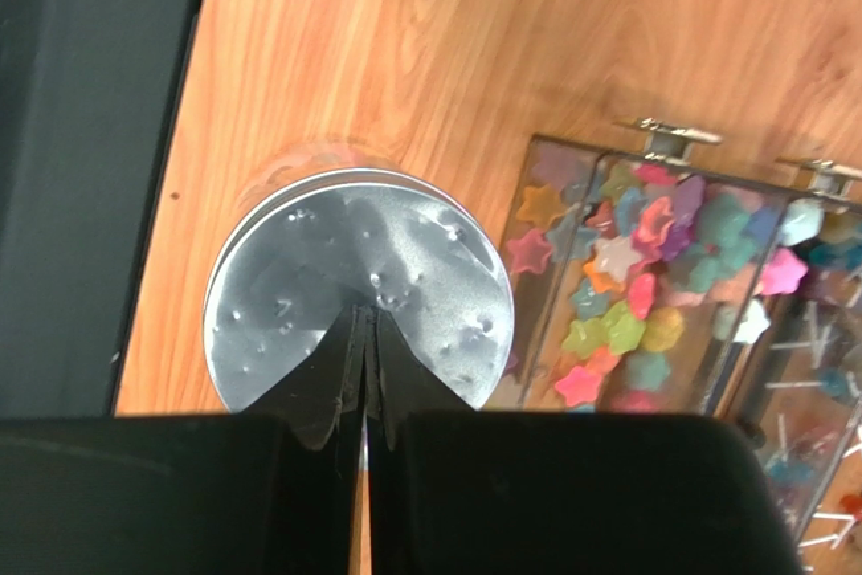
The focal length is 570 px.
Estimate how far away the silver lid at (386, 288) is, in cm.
15.1
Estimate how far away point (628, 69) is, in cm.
24.8
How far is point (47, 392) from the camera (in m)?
0.25
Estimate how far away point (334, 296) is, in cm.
15.0
